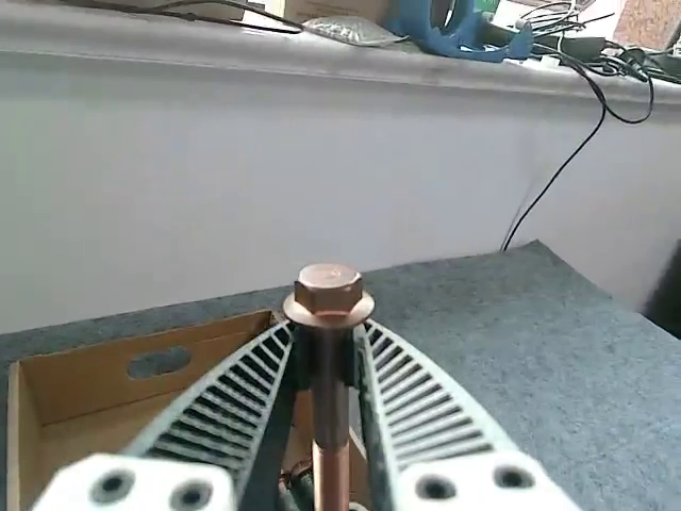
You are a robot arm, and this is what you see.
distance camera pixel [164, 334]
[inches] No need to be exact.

~14in

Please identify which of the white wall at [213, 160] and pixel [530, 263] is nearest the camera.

the white wall at [213, 160]

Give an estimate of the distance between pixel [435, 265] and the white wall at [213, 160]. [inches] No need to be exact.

~14in

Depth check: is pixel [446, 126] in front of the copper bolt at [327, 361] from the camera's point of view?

no

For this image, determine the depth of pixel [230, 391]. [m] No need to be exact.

~0.10m

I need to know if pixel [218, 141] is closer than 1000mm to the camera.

yes

